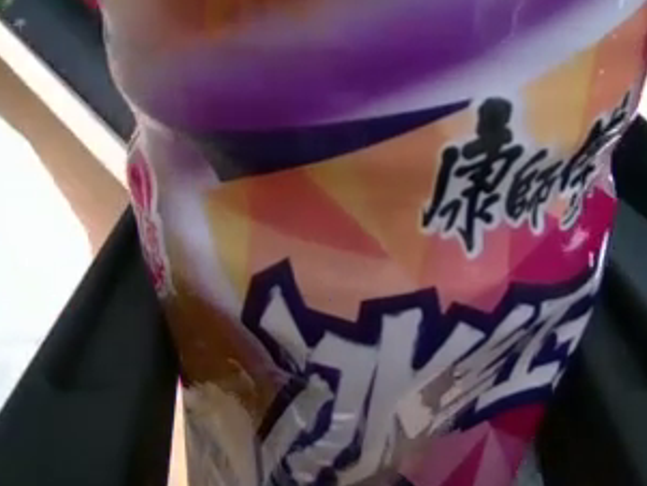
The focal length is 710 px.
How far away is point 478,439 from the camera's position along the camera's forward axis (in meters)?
0.086

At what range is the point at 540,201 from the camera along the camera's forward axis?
0.069m

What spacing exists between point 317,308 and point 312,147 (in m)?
0.018

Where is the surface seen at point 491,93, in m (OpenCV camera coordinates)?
(0.015, -0.013, 0.061)

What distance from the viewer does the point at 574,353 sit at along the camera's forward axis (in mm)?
89

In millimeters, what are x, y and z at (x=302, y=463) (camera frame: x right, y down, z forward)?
(-3, 26, 85)

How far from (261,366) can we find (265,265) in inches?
0.56

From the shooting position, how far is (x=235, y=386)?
0.083 m

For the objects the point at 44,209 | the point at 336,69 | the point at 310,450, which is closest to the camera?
the point at 336,69

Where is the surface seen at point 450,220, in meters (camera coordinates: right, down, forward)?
(0.012, -0.002, 0.067)

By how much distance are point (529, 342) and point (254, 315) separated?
0.031 metres

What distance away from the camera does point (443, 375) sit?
0.254 ft

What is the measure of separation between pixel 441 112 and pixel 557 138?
0.042ft

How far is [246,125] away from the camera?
63 millimetres

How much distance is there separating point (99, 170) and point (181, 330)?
498 mm

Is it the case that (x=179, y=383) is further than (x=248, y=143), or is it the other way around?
(x=179, y=383)

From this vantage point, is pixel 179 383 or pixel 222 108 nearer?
pixel 222 108

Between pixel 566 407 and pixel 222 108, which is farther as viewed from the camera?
pixel 566 407

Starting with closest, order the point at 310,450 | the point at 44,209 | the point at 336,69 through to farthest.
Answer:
the point at 336,69
the point at 310,450
the point at 44,209

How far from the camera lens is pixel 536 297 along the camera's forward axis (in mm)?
75

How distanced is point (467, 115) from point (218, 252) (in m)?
0.029

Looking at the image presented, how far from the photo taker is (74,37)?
77.77 inches

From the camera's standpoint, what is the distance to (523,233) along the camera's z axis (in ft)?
0.230
